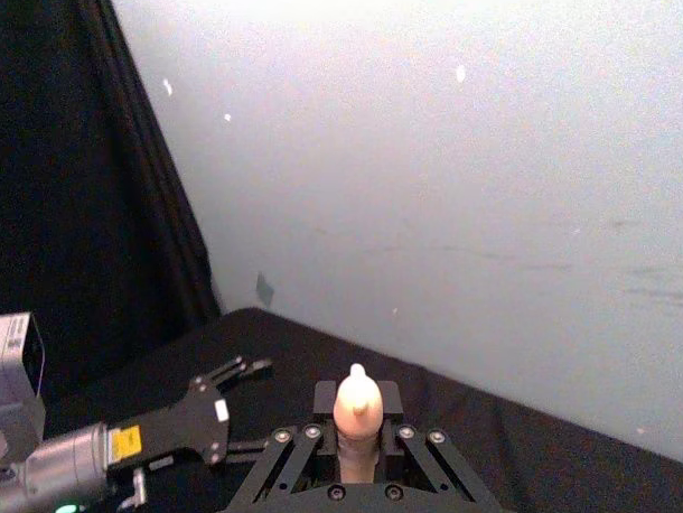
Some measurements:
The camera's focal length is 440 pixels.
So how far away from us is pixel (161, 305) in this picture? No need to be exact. Roughly 39 inches.
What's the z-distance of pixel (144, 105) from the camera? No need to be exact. Roughly 35 inches.
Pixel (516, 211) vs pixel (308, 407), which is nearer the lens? Pixel (516, 211).
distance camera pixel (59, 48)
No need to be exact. Roughly 31 inches.
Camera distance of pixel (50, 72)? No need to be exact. Roughly 31 inches.
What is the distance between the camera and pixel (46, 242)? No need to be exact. Roughly 32 inches.
